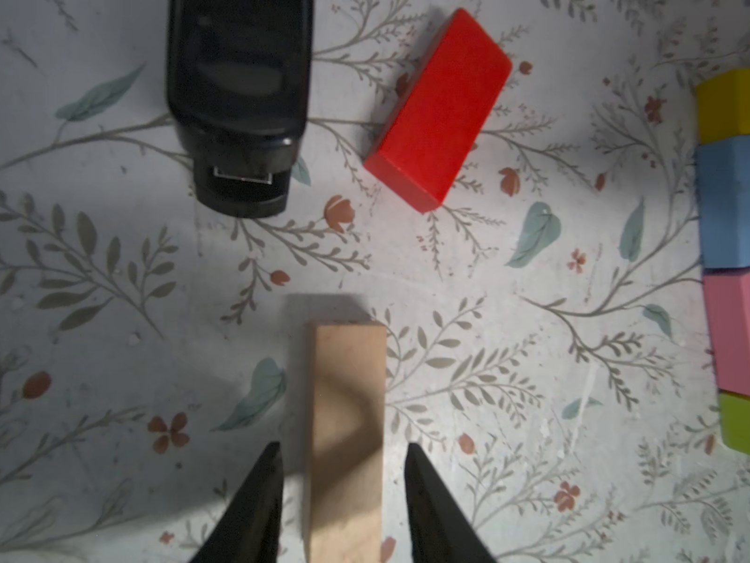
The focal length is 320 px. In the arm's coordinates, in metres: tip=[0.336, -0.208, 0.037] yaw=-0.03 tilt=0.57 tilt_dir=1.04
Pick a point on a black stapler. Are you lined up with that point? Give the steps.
Black stapler: pixel (239, 98)
Where the gripper would land: (337, 451)
Gap right in the image ≈ -0.030 m
Gap up in the image ≈ 0.083 m
Image right, in the arm's axes = (cos(yaw), sin(yaw)) = (cos(-0.03), sin(-0.03)) = (1.000, -0.030)
Image up, in the arm's axes = (-sin(yaw), cos(yaw)) = (0.030, 1.000)
Move = gap right × image right + gap up × image up = -0.030 × (1.000, -0.030) + 0.083 × (0.030, 1.000) = (-0.028, 0.084) m
New position = tip + move = (0.336, -0.208) + (-0.028, 0.084) = (0.308, -0.124) m
Distance to move = √((-0.028)² + 0.084²) = 0.089 m
Lined up (within 0.02 m)? 0.089 ≥ 0.02, so no
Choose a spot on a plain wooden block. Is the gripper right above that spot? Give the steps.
Plain wooden block: pixel (345, 429)
Where the gripper would land: (337, 451)
Gap right in the image ≈ 0.002 m
Gap up in the image ≈ 0.006 m
Image right, in the arm's axes = (cos(yaw), sin(yaw)) = (cos(-0.03), sin(-0.03)) = (1.000, -0.030)
Image up, in the arm's axes = (-sin(yaw), cos(yaw)) = (0.030, 1.000)
Move = gap right × image right + gap up × image up = 0.002 × (1.000, -0.030) + 0.006 × (0.030, 1.000) = (0.002, 0.006) m
New position = tip + move = (0.336, -0.208) + (0.002, 0.006) = (0.338, -0.202) m
Distance to move = √(0.002² + 0.006²) = 0.006 m
Lined up (within 0.02 m)? 0.006 < 0.02, so yes
